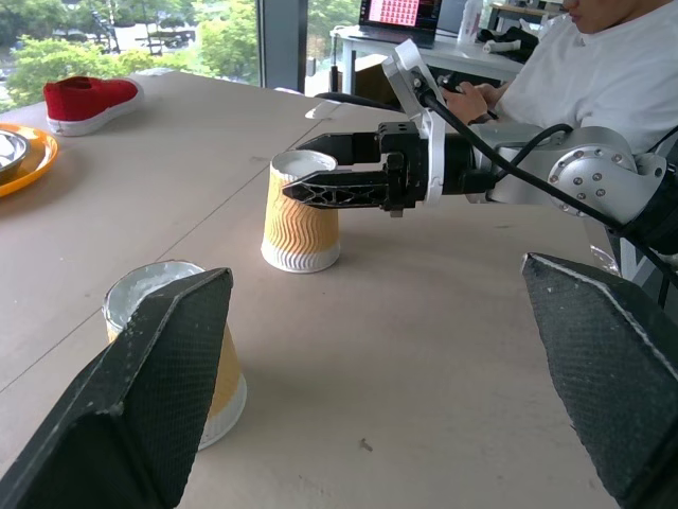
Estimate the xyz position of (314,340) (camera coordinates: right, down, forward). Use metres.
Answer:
(-0.019, 0.062, 0.302)

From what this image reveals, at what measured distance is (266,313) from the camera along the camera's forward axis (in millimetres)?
319

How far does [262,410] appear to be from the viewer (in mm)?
255

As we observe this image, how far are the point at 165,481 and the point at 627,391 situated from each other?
0.075 m

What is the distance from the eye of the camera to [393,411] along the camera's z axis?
263 millimetres

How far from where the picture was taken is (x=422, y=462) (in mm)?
238

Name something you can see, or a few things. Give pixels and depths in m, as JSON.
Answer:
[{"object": "seated person", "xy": [613, 64], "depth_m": 0.815}]

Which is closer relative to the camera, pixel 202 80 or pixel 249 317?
pixel 249 317

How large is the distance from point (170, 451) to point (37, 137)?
0.540 m

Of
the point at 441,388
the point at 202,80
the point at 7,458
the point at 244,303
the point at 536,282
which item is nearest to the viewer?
the point at 536,282

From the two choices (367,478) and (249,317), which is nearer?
(367,478)

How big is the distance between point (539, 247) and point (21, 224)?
1.623 feet

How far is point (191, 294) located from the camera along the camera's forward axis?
79 millimetres

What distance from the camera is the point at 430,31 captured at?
140.9 centimetres

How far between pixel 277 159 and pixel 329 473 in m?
0.226

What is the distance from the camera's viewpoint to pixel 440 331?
0.320 metres

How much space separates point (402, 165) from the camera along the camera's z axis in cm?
28.7

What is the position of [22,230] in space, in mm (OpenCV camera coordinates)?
(-286, -22, 371)
